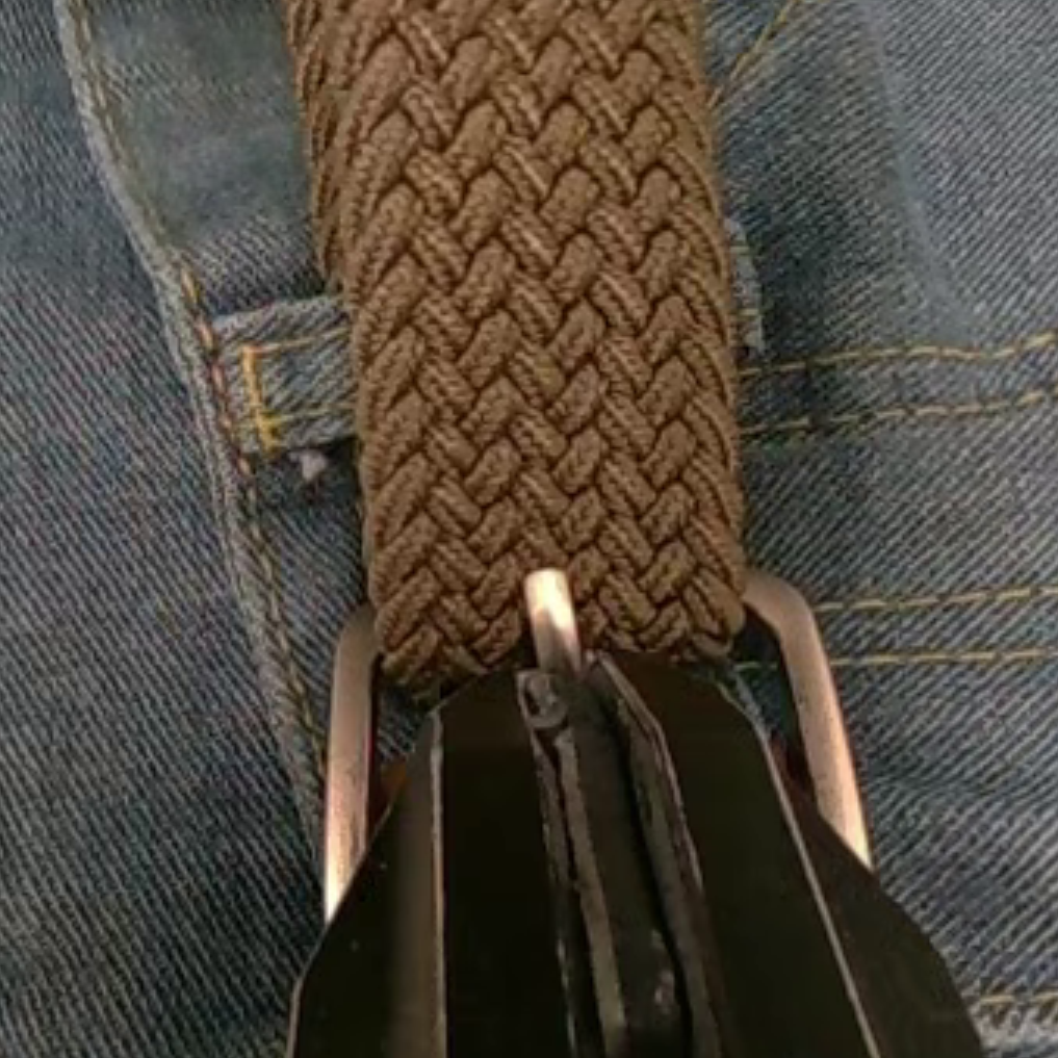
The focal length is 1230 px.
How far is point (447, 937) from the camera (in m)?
0.06
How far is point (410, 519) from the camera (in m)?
0.09
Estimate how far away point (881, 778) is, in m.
0.10
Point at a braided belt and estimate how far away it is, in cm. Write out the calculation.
Position in the image: (497, 60)
Edge pixels: (346, 296), (724, 253)
Apparent span = sqrt((724 - 346)**2 + (296 - 253)**2) = 380 px
True span ~ 2.8 cm
Depth = focal length * true span / apparent span = 1230 * 2.8 / 380 = 9.1 cm
